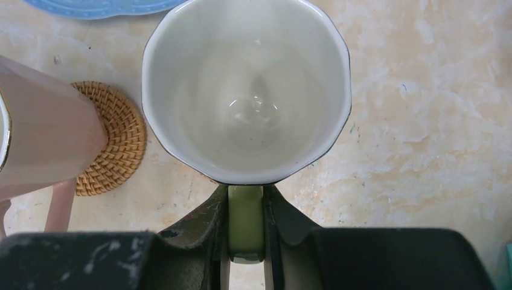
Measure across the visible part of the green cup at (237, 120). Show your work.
Actual size ≈ 7.3 cm
Edges: (177, 159), (347, 52)
Size in the image = sqrt((347 - 177)^2 + (159 - 52)^2) = 201 px
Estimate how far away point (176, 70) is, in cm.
10.5
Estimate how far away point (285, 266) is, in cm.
6.1
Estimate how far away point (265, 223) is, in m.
0.098
